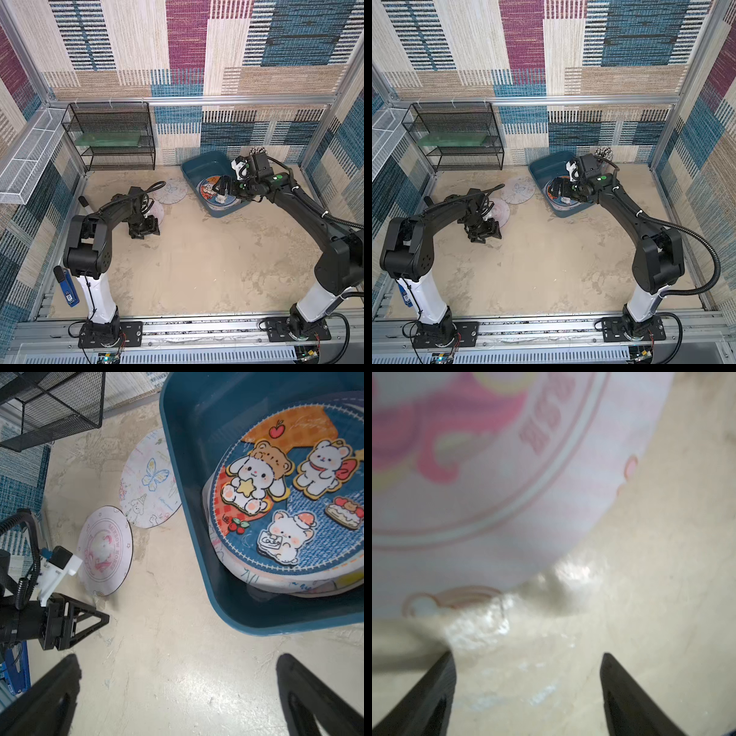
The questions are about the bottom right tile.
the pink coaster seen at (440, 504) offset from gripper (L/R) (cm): 2.9 to the left
